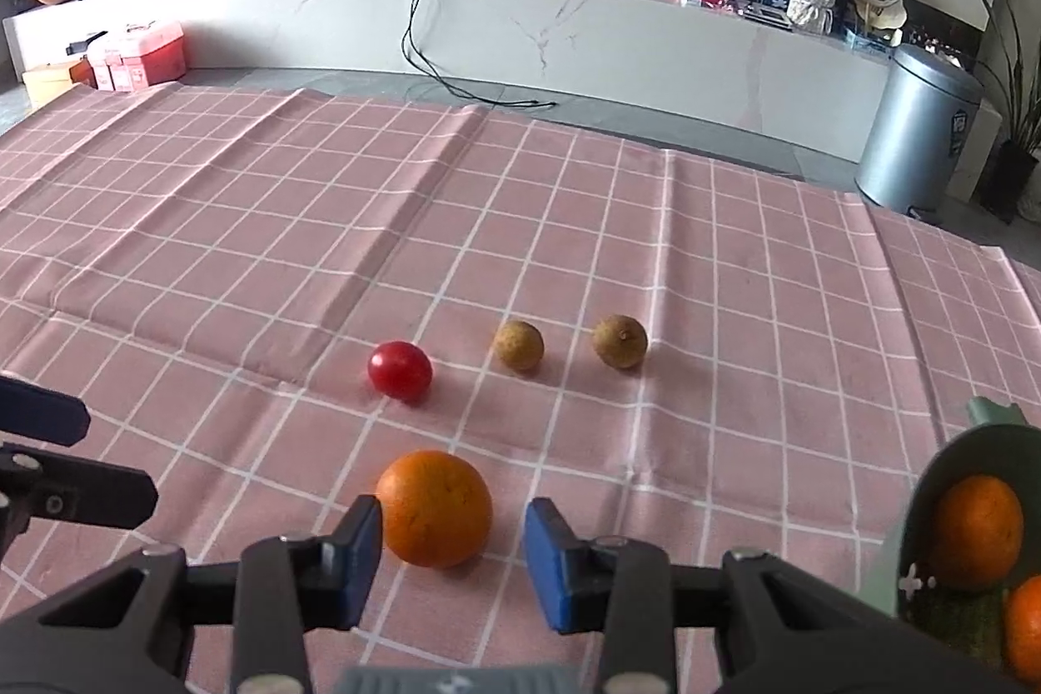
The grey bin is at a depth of 41 inches.
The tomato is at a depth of 11 inches.
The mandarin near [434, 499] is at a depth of 9 inches.
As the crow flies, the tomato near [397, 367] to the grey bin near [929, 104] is 58 inches.
